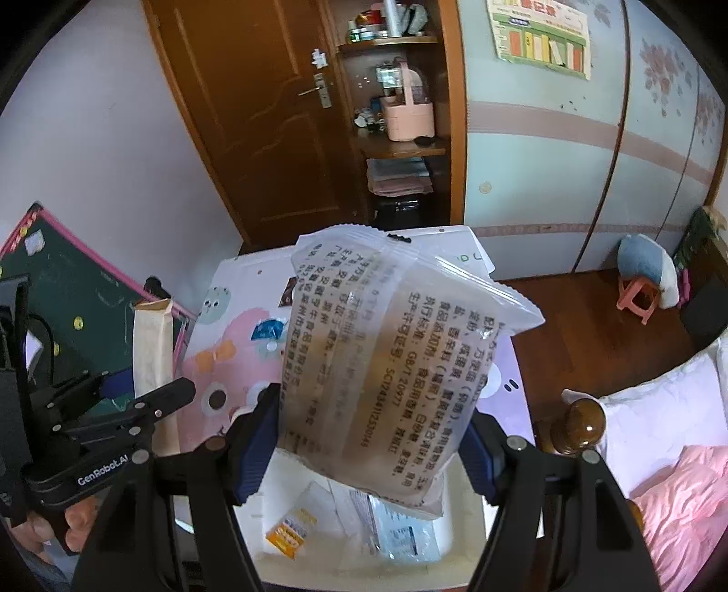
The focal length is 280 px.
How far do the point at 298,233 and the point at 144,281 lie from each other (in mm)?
1059

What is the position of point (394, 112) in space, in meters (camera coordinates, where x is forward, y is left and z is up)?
(0.802, -0.106, 0.719)

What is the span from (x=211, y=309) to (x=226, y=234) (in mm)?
1206

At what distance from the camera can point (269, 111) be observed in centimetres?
108.4

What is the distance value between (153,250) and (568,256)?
6.718ft

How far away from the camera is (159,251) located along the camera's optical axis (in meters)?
1.01

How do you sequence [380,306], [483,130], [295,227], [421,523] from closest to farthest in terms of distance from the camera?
[380,306]
[421,523]
[483,130]
[295,227]

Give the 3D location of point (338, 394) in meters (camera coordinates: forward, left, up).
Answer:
(0.092, 0.009, -0.028)

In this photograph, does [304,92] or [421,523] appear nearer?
[421,523]

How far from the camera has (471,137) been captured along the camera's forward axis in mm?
736

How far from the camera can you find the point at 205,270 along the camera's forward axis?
4.479ft

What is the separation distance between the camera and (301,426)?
9.8 centimetres

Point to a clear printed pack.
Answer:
(387, 378)

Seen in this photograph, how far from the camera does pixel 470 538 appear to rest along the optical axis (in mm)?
254

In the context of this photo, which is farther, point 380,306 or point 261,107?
point 261,107

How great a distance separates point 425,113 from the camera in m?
0.80

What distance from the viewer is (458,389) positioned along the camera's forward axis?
82 mm

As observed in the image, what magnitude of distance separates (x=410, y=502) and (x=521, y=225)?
1246 millimetres
